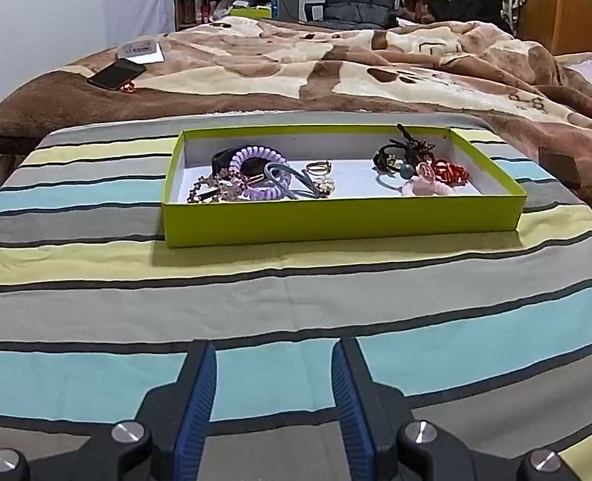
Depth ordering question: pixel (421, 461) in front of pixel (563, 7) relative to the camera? Yep.
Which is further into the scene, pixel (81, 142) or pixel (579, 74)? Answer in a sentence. Of pixel (81, 142) and pixel (579, 74), the one farther from the camera is pixel (579, 74).
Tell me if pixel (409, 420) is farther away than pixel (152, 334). Nope.
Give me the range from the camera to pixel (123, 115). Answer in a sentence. In camera coordinates, pixel (123, 115) has a depth of 70.4 cm.
